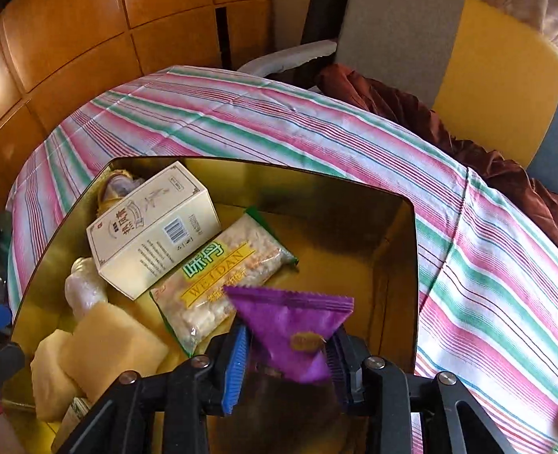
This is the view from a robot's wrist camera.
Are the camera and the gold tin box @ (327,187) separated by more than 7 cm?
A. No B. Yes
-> B
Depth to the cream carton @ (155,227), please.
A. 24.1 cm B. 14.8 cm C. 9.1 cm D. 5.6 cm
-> B
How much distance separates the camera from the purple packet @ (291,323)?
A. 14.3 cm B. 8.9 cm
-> B
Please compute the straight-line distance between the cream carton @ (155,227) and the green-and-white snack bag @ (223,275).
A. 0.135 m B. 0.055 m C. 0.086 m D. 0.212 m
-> B
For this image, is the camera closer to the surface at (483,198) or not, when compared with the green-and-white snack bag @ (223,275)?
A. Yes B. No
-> B
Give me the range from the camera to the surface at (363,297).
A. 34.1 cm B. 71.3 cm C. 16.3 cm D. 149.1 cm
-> C
